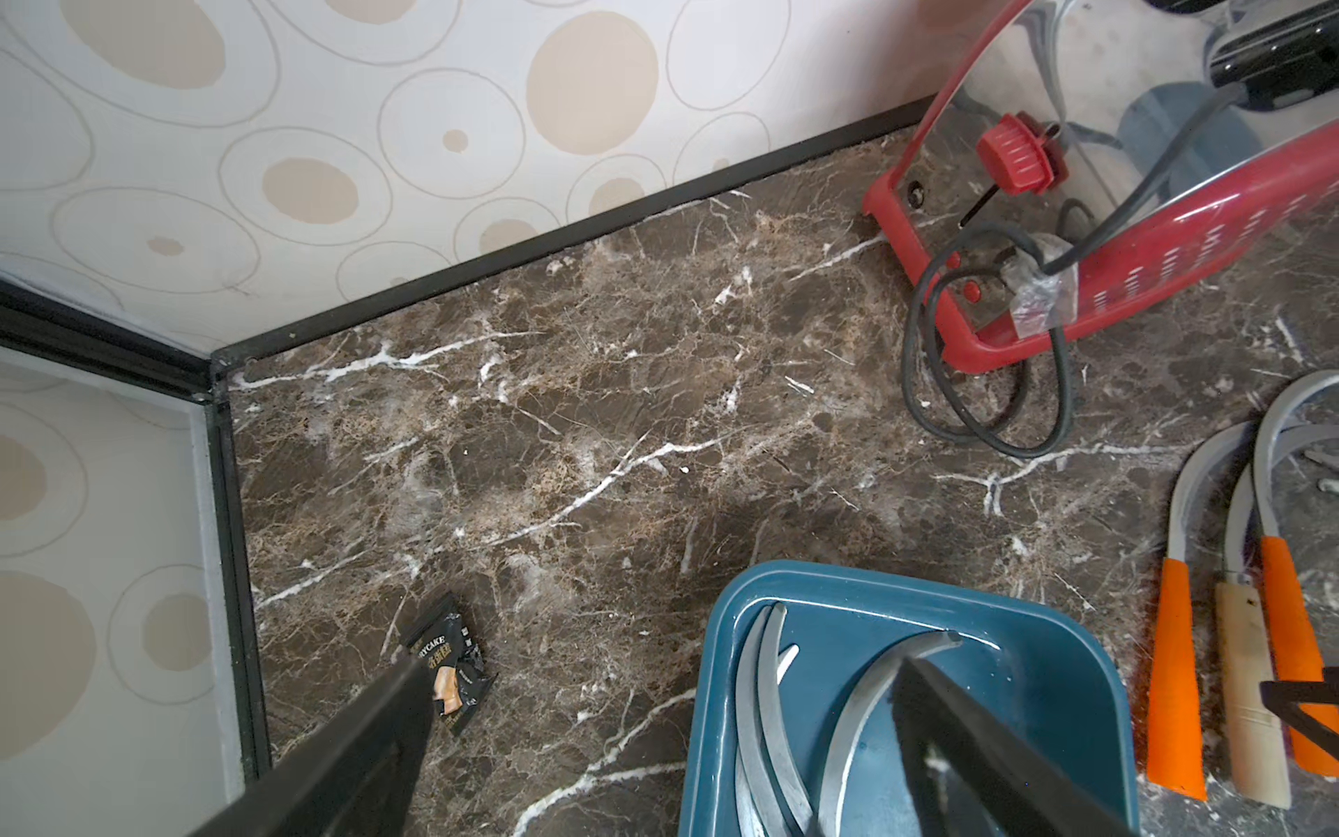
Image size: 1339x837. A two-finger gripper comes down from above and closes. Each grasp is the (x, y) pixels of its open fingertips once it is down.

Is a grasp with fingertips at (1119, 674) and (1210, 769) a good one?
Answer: Yes

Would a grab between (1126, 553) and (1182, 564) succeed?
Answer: No

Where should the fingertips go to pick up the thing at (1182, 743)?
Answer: [[1133, 650], [1197, 670]]

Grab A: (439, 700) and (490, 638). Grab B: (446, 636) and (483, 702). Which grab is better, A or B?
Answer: A

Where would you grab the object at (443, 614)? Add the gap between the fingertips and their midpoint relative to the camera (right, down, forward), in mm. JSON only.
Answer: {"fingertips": [[440, 677], [491, 642]], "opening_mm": 43, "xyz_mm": [-148, 170, 350]}

